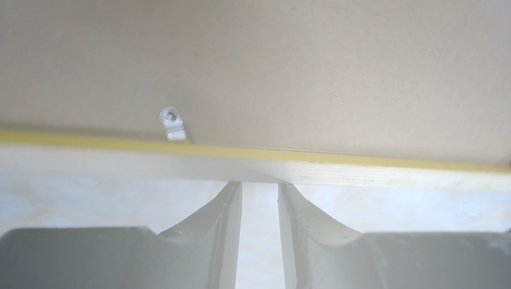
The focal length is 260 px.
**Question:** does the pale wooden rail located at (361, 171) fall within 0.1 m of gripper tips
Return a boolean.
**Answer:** True

